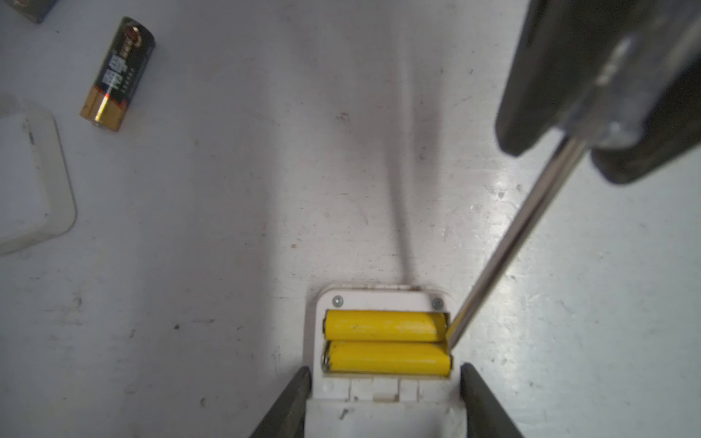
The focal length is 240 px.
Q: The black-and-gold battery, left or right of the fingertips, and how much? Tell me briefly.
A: That's 10.4 centimeters to the left.
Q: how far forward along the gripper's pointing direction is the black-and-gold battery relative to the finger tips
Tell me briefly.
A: About 5.9 centimeters.
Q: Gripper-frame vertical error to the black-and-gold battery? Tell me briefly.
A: 9.8 centimeters up relative to the gripper axis.
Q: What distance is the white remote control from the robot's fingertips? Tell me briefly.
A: Around 1.4 centimeters to the white remote control.
